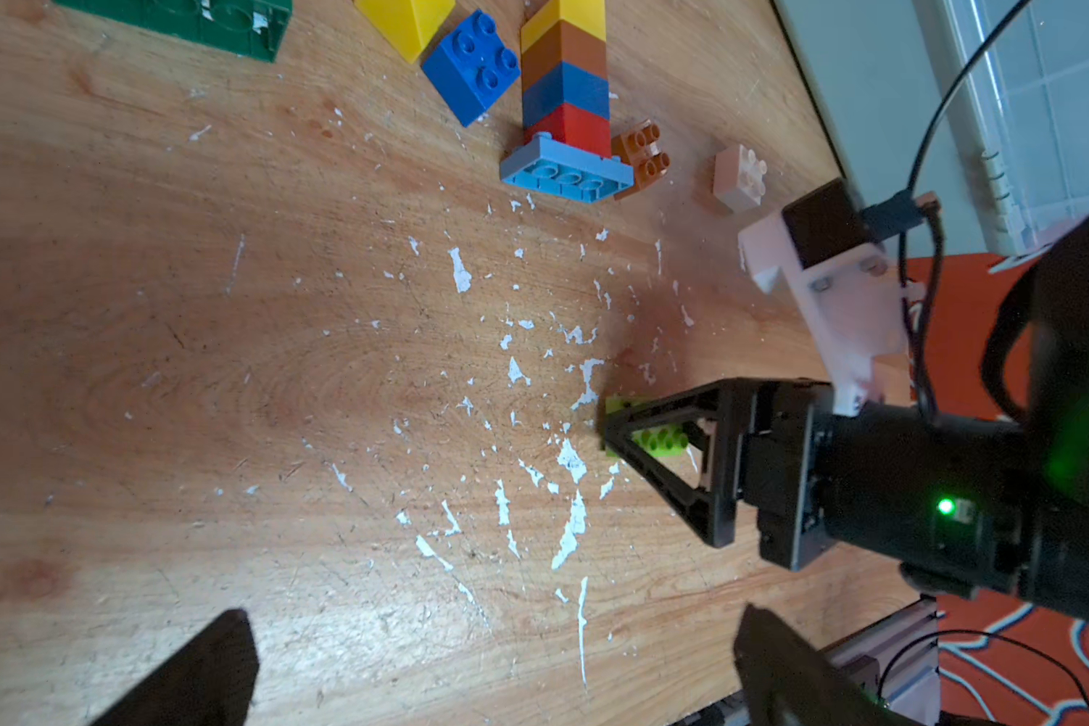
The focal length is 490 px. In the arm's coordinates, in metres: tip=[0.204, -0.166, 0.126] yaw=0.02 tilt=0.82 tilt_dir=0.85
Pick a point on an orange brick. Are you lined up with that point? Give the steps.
Orange brick: pixel (641, 157)
Spot straight below the gripper: (318, 523)
Gap right in the picture ≈ 0.170 m
Gap up in the picture ≈ 0.176 m
Picture right, in the arm's axes = (cos(yaw), sin(yaw)) = (cos(0.02), sin(0.02)) = (1.000, 0.020)
Picture up, in the arm's axes = (-sin(yaw), cos(yaw)) = (-0.020, 1.000)
Move = gap right × picture right + gap up × picture up = 0.170 × (1.000, 0.020) + 0.176 × (-0.020, 1.000) = (0.166, 0.179) m
New position = tip + move = (0.204, -0.166) + (0.166, 0.179) = (0.370, 0.013) m
Distance to move = √(0.166² + 0.179²) = 0.244 m
Lined up (within 0.02 m)? 0.244 ≥ 0.02, so no
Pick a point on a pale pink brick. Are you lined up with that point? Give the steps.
Pale pink brick: pixel (739, 175)
Spot straight below the gripper: (318, 523)
Gap right in the picture ≈ 0.276 m
Gap up in the picture ≈ 0.194 m
Picture right, in the arm's axes = (cos(yaw), sin(yaw)) = (cos(0.02), sin(0.02)) = (1.000, 0.020)
Picture up, in the arm's axes = (-sin(yaw), cos(yaw)) = (-0.020, 1.000)
Move = gap right × picture right + gap up × picture up = 0.276 × (1.000, 0.020) + 0.194 × (-0.020, 1.000) = (0.272, 0.200) m
New position = tip + move = (0.204, -0.166) + (0.272, 0.200) = (0.476, 0.034) m
Distance to move = √(0.272² + 0.200²) = 0.338 m
Lined up (within 0.02 m)? 0.338 ≥ 0.02, so no
